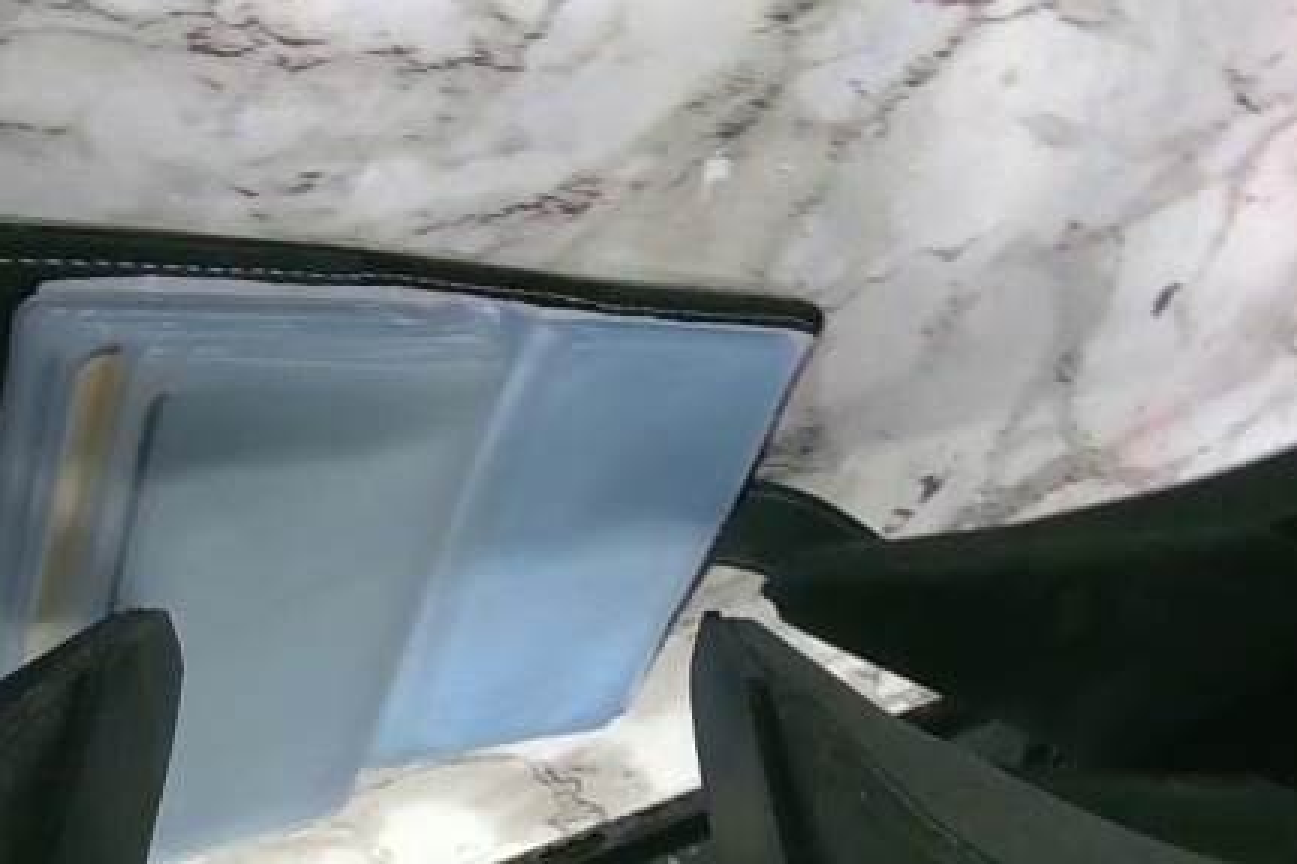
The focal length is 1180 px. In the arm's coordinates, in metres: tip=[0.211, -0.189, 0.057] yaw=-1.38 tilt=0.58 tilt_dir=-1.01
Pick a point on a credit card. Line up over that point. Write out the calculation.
Credit card: pixel (88, 474)
Where the gripper would land: (329, 513)
Gap right in the picture ~ -0.031 m
Gap up in the picture ~ 0.021 m
Picture right, in the arm's axes = (cos(yaw), sin(yaw)) = (cos(-1.38), sin(-1.38)) = (0.190, -0.982)
Picture up, in the arm's axes = (-sin(yaw), cos(yaw)) = (0.982, 0.190)
Move = gap right * picture right + gap up * picture up = -0.031 * (0.190, -0.982) + 0.021 * (0.982, 0.190) = (0.015, 0.034) m
Goal = tip + move = (0.211, -0.189) + (0.015, 0.034) = (0.226, -0.155) m
Distance to move = sqrt(0.015**2 + 0.034**2) = 0.037 m
Lined up before moving (within 0.02 m)? 0.037 >= 0.02, so no
